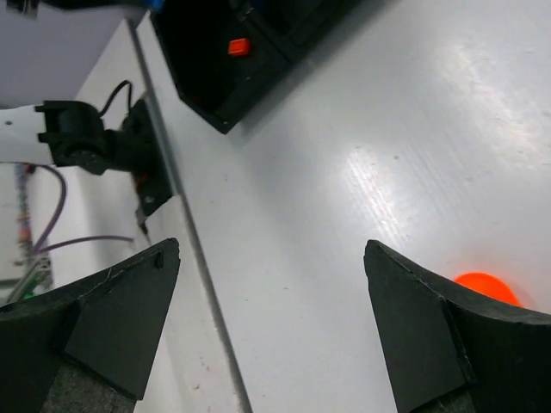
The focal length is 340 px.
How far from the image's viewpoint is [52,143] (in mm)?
424

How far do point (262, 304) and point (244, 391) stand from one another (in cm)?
11.0

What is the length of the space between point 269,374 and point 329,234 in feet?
0.576

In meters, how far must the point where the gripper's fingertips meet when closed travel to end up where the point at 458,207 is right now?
0.191

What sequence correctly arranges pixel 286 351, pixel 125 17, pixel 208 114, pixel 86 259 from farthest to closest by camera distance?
pixel 86 259
pixel 125 17
pixel 208 114
pixel 286 351

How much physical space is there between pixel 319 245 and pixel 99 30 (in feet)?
2.052

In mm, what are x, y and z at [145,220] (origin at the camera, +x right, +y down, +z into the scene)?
(-222, 26, 546)

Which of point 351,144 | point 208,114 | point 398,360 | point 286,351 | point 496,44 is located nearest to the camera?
point 398,360

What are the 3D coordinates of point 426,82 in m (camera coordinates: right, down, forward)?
(0.126, -0.107, 0.292)

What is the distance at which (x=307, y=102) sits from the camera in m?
0.369

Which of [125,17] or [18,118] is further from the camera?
[125,17]

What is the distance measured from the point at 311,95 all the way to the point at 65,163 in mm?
338

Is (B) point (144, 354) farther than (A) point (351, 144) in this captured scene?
No

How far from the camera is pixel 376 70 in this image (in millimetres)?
322

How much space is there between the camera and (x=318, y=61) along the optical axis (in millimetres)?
365

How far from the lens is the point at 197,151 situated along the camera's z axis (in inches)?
19.09

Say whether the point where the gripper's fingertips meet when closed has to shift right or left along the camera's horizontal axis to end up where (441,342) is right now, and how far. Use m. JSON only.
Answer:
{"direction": "right", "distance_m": 0.041}

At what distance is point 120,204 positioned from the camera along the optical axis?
0.628 meters

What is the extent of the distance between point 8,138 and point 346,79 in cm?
40.6

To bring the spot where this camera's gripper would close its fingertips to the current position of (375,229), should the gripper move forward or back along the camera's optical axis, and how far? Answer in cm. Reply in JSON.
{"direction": "forward", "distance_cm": 16.2}

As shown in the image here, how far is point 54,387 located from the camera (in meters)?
0.071

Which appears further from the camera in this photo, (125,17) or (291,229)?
(125,17)

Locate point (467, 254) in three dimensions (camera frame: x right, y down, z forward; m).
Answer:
(0.145, 0.039, 0.263)

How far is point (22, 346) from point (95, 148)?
45.7cm

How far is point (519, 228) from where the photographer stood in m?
0.244

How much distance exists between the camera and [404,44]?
0.307 m

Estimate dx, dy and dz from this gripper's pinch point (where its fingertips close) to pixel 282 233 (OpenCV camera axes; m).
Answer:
(0.006, 0.014, 0.229)
